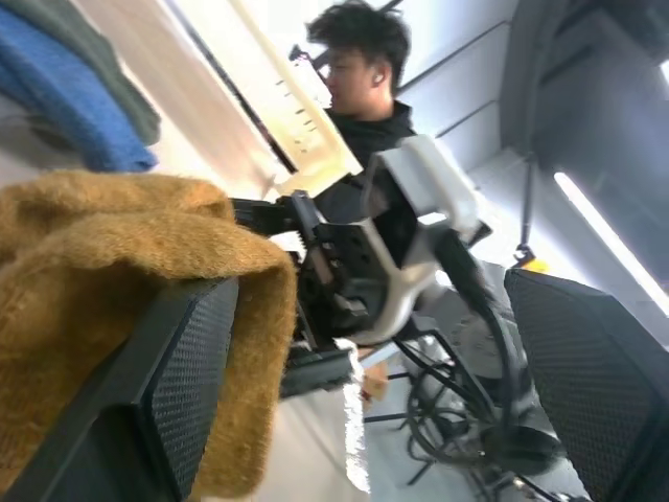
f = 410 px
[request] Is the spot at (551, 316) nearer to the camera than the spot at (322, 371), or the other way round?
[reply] spot at (551, 316)
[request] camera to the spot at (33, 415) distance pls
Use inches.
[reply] 3.2
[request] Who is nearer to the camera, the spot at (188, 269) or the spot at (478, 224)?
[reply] spot at (188, 269)
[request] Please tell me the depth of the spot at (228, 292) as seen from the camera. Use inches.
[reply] 3.6
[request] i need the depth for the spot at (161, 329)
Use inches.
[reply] 2.6
